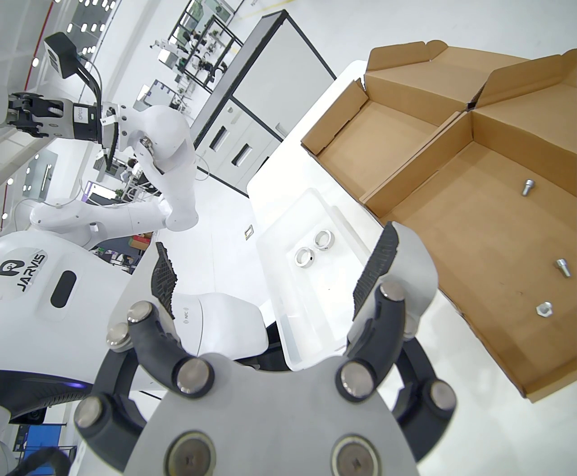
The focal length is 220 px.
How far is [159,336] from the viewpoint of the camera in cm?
7.0

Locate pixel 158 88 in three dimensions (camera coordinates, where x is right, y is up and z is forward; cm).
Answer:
(-257.9, 319.2, 467.9)

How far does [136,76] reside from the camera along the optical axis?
4.811 m

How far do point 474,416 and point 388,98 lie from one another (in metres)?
0.600

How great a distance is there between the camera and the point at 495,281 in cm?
26.1

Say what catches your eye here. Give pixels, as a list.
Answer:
- nut (544,310)

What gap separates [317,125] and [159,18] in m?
6.161

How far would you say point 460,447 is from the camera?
0.225 meters

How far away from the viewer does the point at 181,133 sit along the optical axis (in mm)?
389

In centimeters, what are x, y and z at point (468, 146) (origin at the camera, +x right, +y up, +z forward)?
(33.6, 14.7, 34.4)

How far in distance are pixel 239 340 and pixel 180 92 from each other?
18.179 ft

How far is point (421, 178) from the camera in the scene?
0.376m

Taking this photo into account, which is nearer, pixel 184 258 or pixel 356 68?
pixel 356 68

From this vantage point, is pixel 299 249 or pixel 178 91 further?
pixel 178 91

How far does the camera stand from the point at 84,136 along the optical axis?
33.2cm

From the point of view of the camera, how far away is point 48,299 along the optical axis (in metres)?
0.314

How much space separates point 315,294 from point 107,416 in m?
0.443

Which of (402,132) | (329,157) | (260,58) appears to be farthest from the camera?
(260,58)
